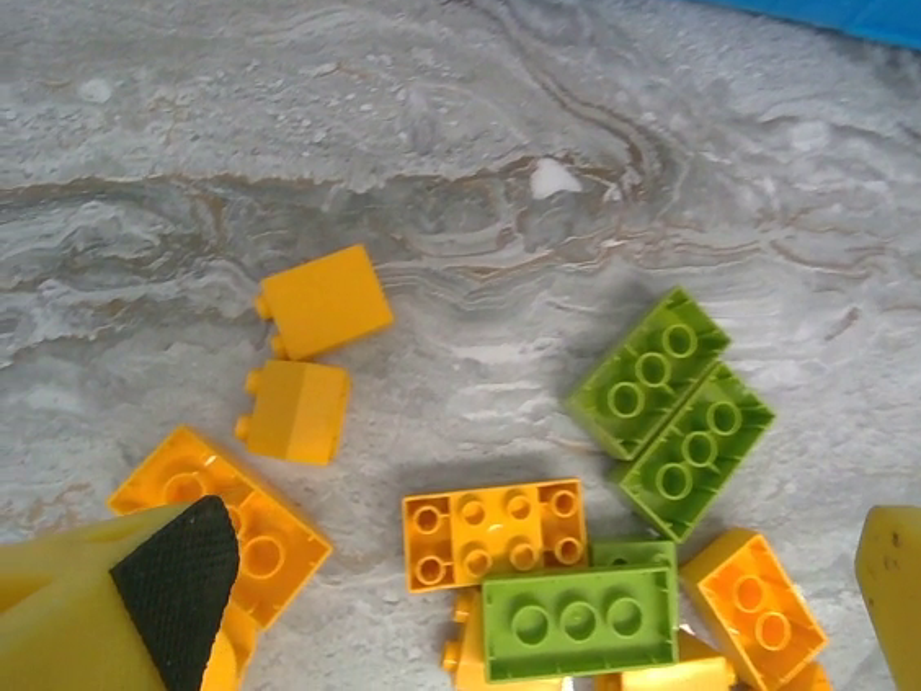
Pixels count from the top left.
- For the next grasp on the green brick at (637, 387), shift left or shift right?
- Right
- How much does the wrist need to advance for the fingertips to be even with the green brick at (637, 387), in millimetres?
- About 136 mm
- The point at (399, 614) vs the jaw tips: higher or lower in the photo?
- Lower
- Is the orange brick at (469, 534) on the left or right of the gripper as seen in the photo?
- Left
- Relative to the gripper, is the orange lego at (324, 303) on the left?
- Yes
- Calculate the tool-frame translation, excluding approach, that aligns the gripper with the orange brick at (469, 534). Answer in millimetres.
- 23 mm left; 97 mm down
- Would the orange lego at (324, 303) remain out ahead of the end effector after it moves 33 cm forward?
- No
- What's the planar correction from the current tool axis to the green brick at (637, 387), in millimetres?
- 37 mm right; 62 mm down
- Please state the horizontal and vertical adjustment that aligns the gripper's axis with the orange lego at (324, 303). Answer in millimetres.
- 77 mm left; 28 mm down
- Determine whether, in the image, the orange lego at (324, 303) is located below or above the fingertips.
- Above
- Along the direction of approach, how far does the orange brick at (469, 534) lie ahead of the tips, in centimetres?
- About 9.5 cm
